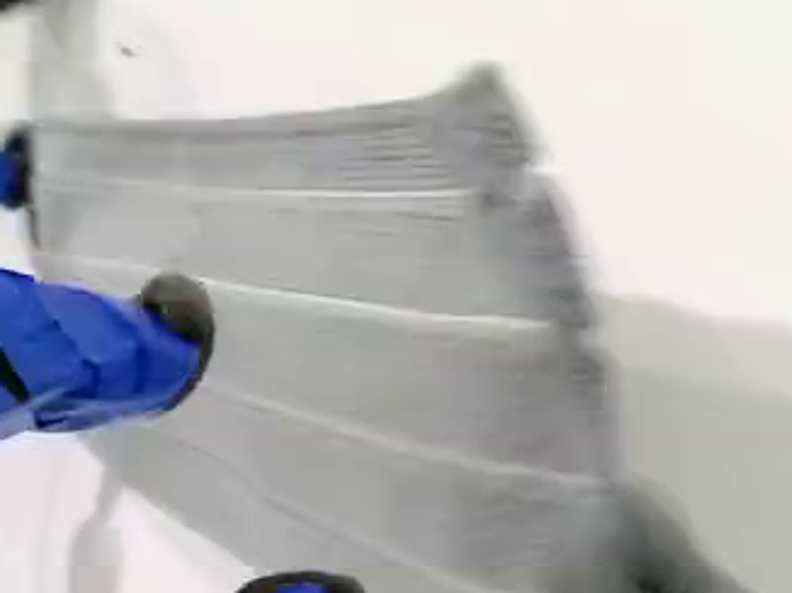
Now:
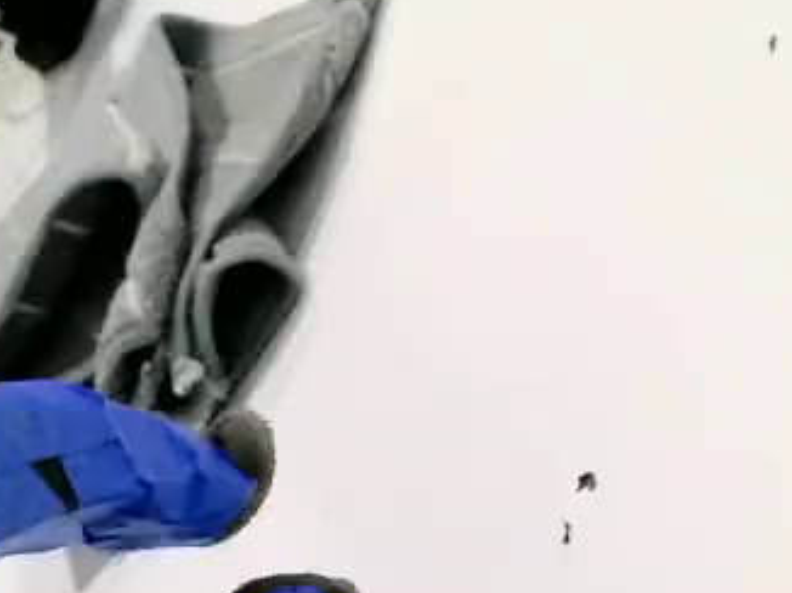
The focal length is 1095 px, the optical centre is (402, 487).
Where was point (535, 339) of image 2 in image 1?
[773, 289]
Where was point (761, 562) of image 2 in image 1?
out of view
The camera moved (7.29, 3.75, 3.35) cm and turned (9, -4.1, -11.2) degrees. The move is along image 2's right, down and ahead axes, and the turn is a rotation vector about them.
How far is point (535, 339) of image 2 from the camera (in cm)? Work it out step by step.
Same point in image 1: (773, 289)
Lens distortion: small
Corrected for the turn = (773, 289) rotated by (-9, 4.1, 11.2) degrees = (873, 543)
Shift in x = 873 - 535 = 338 px
Pixels from centre = 873 - 402 = 471 px
Depth = (focal length * move right - pixels from centre * move ahead) / shift = (1095 * 7.29 - 471 * 3.35) / 338 = (7982.55 - 1577.85) / 338 = 6404.7 / 338 = 18.9 cm
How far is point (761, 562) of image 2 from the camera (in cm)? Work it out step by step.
Same point in image 1: out of view, so can't triangulate
Depth by eye: about 14.1 cm
